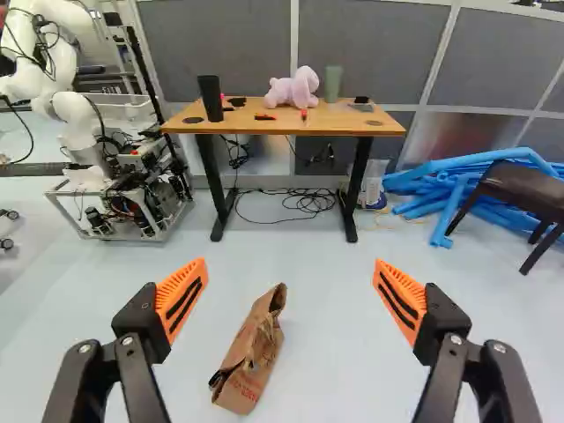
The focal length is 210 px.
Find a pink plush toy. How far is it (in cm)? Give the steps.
Location: (293, 88)
Edge pixels: (270, 86), (317, 87)
Size in the image = √((317 − 270)² + (87 − 86)²) = 47 px
Physical size ≈ 24.4 cm
Distance from the camera = focal length × physical size / size in the image = 210 × 24.4 / 47 = 109.0 cm
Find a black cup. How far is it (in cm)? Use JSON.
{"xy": [211, 98], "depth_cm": 81.2}
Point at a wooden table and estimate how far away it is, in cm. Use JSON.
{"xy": [339, 125], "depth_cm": 92.0}
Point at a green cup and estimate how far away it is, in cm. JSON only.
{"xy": [332, 85], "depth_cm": 116.4}
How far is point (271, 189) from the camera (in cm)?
173.1
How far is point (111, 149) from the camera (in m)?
1.030
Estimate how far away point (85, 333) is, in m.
0.912
